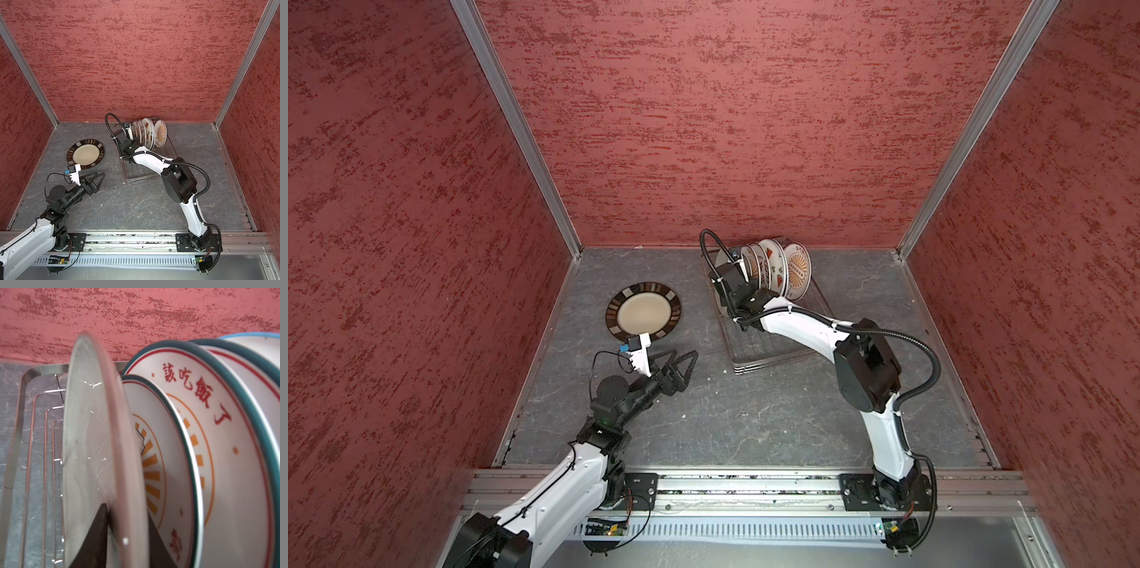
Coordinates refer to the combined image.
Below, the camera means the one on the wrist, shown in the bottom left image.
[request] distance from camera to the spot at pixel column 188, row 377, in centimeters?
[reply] around 10.2 cm
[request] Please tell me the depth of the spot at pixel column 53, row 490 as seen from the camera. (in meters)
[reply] around 0.213 m
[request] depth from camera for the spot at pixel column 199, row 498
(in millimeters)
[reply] around 79 mm
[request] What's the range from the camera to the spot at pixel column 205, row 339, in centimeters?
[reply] around 11.4 cm
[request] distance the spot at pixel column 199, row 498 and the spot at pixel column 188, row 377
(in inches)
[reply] around 2.6 in
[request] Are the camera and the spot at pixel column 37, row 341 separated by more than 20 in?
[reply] nope
